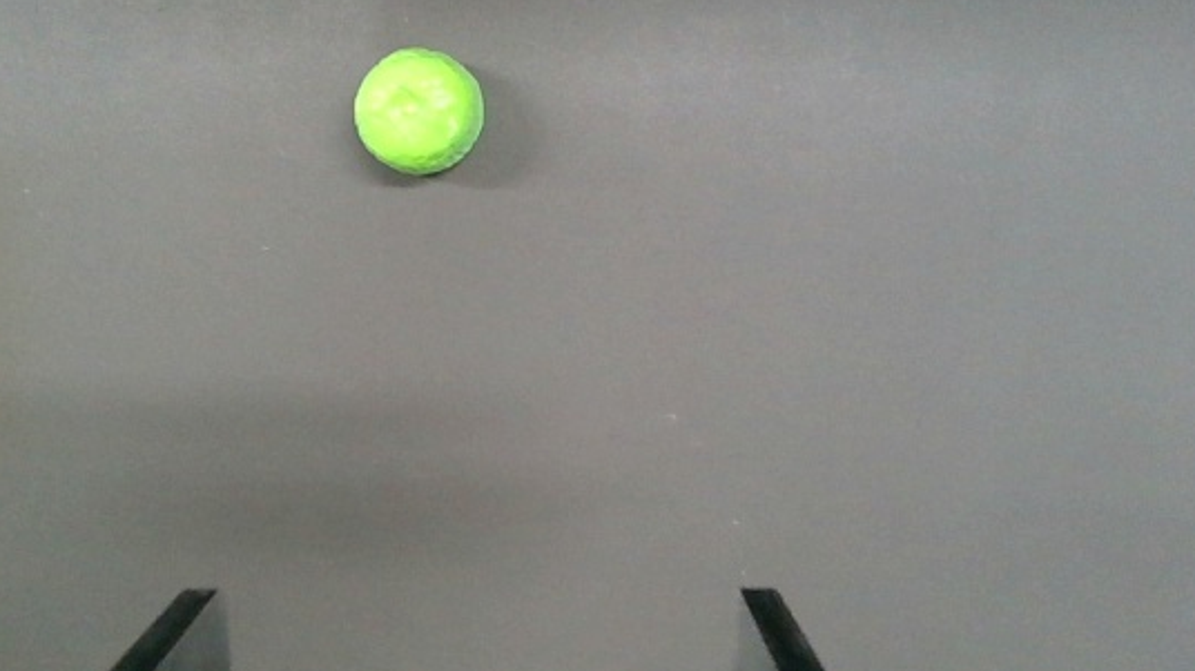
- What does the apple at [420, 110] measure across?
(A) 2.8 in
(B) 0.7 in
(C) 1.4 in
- (A) 2.8 in
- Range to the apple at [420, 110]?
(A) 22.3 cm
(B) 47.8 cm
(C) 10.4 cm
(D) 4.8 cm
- (B) 47.8 cm
